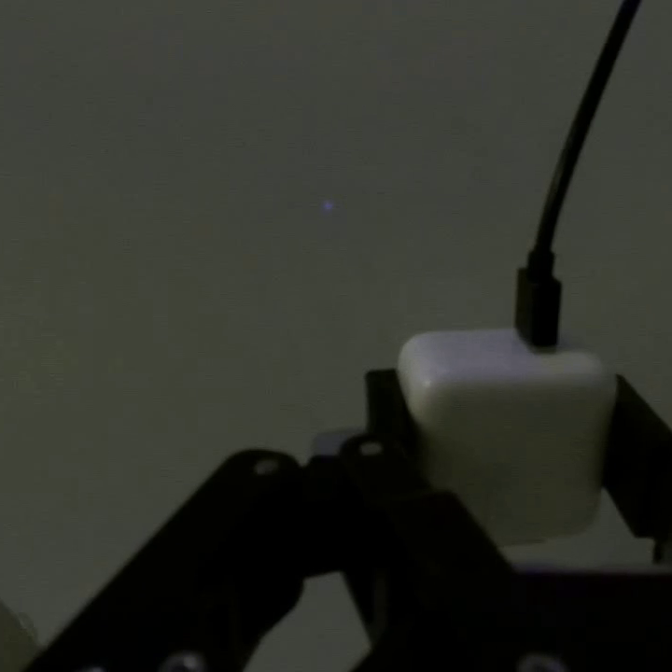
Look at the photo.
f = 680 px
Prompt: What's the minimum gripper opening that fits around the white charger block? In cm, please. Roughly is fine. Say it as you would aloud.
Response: four centimetres

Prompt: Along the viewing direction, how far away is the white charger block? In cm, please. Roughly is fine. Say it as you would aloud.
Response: fifteen centimetres

